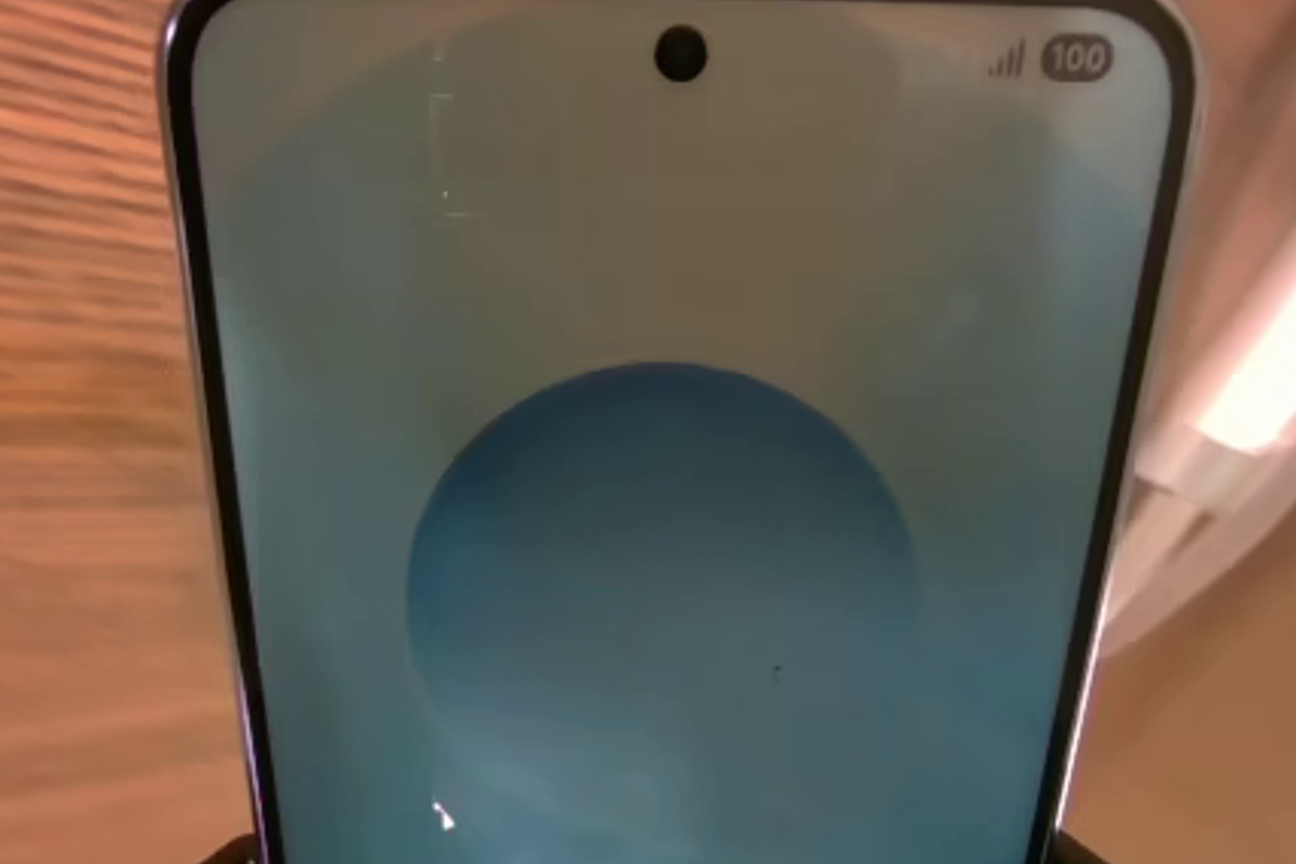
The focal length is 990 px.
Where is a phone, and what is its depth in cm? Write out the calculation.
Location: (670, 263)
Endpoints: (220, 532), (1108, 532)
Apparent span = 1108 - 220 = 888 px
Physical span ≈ 7.1 cm
Depth = focal length · physical span / apparent span = 990 · 7.1 / 888 = 7.9 cm
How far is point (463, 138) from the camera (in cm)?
7.0
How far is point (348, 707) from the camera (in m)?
0.08
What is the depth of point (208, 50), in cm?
6.7
